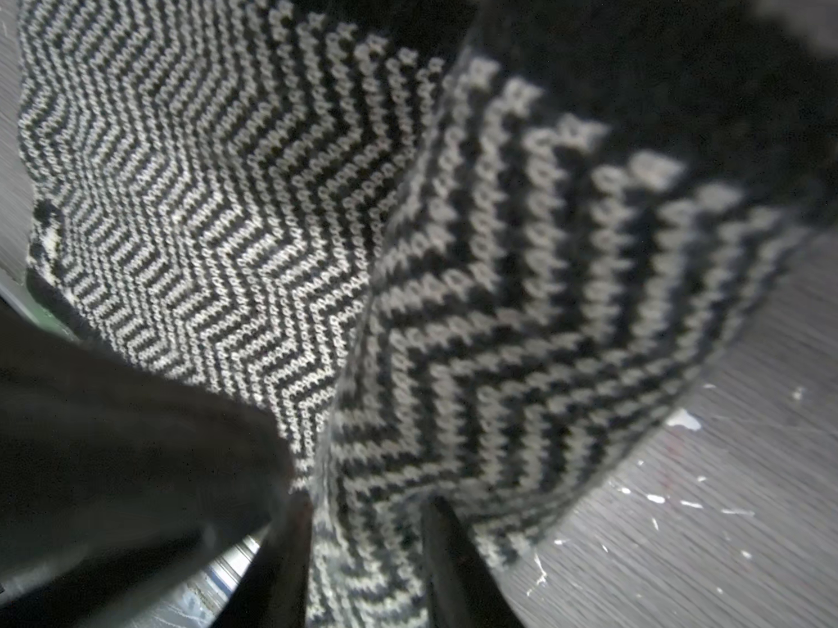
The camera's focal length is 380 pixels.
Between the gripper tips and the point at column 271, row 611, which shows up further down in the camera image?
The point at column 271, row 611
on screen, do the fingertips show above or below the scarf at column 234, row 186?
Below
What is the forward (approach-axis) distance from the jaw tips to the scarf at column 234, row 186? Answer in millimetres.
86mm
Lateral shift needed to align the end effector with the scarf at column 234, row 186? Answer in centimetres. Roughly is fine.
Left by 6cm
